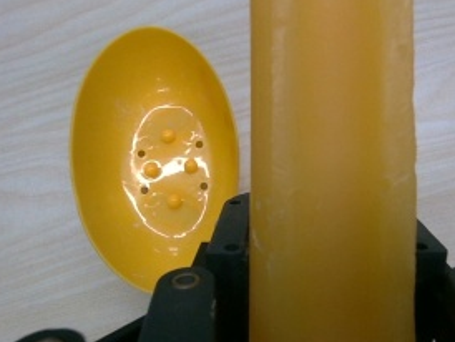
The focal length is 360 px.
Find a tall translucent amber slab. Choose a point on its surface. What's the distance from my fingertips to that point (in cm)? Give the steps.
Where the fingertips would meet: pixel (311, 220), depth ~ 11.4 cm
Tall translucent amber slab: pixel (332, 122), depth ~ 6.4 cm
Ahead = object depth - fingertip depth = 6.4 - 11.4 = -5.0 cm
Right of the fingertips ~ 0.0 cm
Down from the fingertips ~ -2.1 cm
Distance = sqrt(ahead**2 + right**2 + down**2) = sqrt((-5.0)**2 + 0.0**2 + (-2.1)**2) = 5.4 cm
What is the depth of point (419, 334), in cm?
8.0
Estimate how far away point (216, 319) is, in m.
0.07
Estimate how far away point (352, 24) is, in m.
0.06
